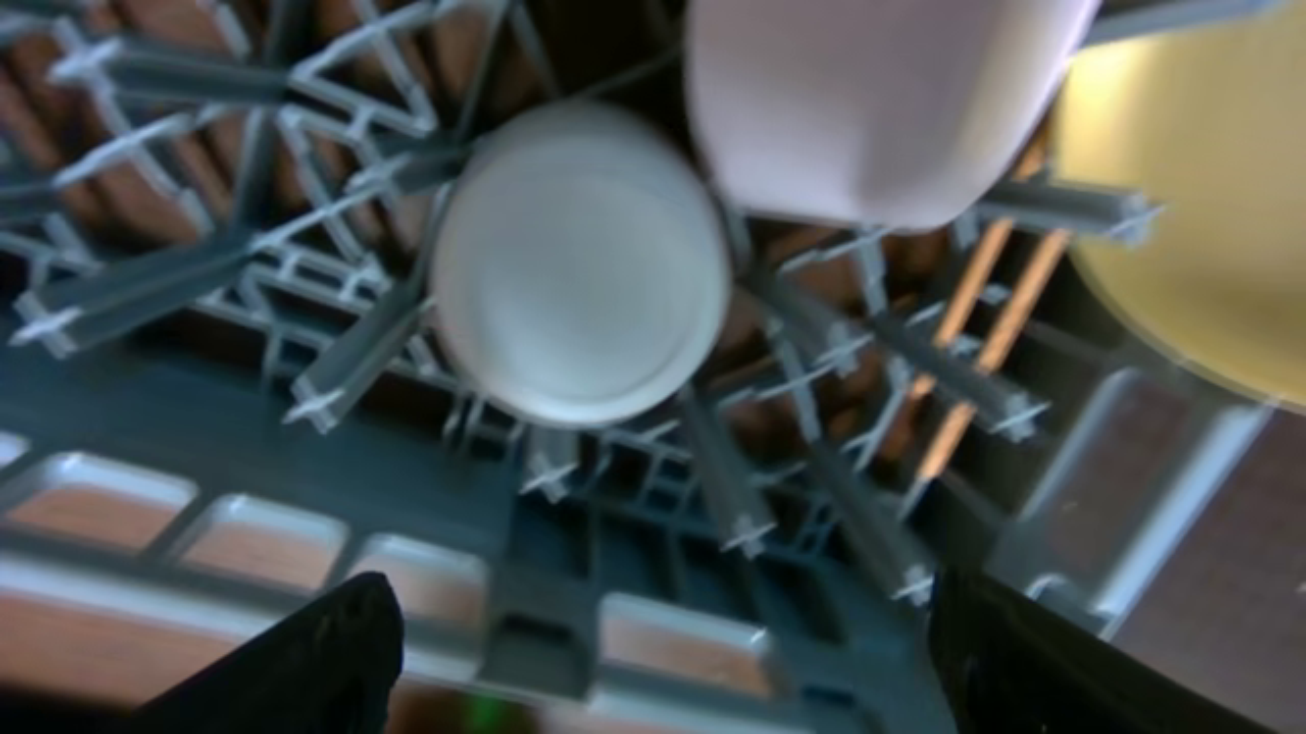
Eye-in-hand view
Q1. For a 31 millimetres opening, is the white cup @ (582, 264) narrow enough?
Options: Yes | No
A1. No

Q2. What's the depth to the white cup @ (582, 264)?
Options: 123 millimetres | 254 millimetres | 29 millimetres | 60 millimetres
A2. 123 millimetres

